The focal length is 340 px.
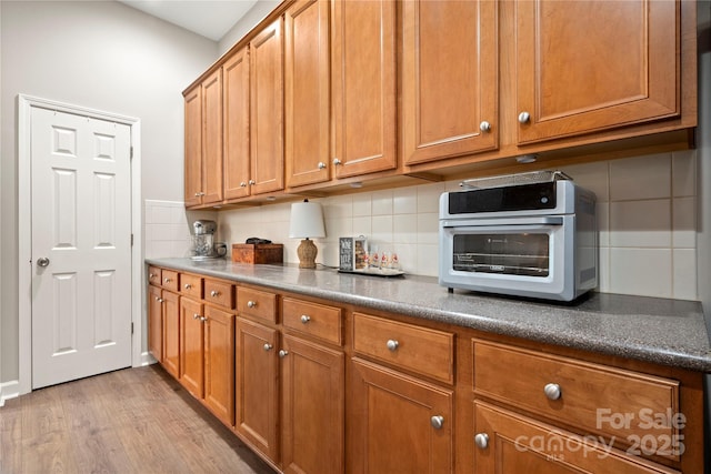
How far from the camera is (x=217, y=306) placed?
1900mm

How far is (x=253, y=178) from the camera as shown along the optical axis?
2256mm

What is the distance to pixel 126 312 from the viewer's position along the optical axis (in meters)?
2.82

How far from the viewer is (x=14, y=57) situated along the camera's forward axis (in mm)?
2355

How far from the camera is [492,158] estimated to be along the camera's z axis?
3.83ft

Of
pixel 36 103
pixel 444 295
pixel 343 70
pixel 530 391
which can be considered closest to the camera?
pixel 530 391

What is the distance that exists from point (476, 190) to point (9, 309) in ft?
10.1

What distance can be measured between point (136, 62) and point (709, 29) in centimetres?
352

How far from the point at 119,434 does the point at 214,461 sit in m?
0.64

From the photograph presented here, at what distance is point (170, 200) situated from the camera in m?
3.08

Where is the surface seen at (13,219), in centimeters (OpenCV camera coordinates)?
(-232, -12, 234)

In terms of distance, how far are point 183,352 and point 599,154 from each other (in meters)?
2.48

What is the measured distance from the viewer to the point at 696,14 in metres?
0.80

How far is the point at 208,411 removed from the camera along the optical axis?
7.10 feet

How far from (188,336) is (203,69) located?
2.52 meters

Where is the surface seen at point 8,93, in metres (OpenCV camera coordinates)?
(-2.35, -0.97, 2.33)

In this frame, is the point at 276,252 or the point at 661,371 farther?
the point at 276,252

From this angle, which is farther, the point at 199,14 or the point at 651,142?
the point at 199,14

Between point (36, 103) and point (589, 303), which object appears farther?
point (36, 103)

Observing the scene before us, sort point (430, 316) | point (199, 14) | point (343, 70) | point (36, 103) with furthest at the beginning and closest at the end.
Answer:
point (199, 14)
point (36, 103)
point (343, 70)
point (430, 316)

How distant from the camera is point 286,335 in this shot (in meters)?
1.44

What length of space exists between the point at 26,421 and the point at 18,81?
2.21m

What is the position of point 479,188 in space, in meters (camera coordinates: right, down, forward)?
(0.42, -0.17, 1.17)
